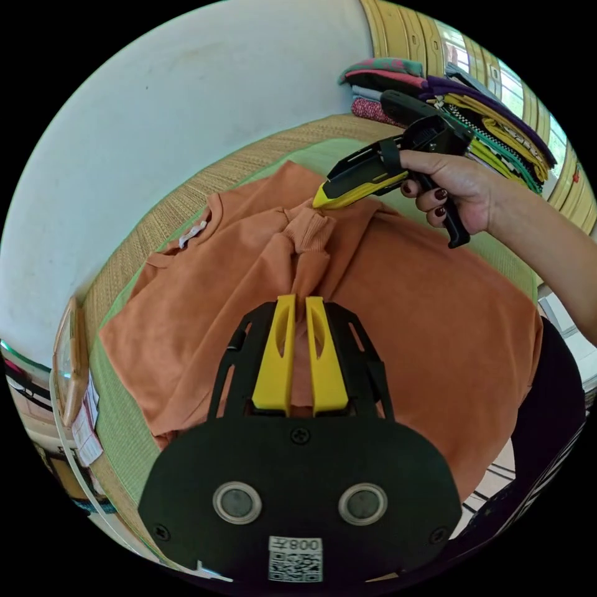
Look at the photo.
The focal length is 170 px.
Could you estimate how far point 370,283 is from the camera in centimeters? 25.0
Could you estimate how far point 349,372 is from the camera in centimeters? 7.3
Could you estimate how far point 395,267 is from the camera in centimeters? 25.4
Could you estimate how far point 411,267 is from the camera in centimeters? 25.0
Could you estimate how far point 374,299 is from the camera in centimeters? 24.1
